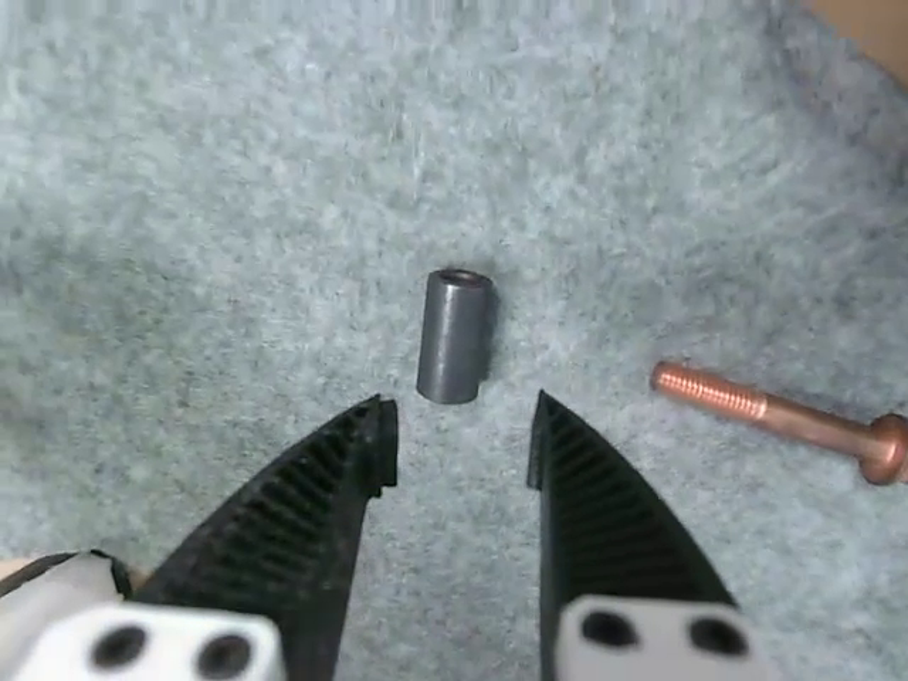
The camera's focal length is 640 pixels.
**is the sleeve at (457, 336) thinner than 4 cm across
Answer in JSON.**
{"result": true}

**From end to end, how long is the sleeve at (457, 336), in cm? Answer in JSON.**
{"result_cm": 3.7}

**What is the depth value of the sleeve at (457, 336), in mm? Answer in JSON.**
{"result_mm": 173}

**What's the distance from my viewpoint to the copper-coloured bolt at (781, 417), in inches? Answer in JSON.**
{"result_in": 6.8}

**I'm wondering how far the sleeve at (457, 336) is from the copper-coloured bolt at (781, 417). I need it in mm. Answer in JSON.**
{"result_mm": 89}

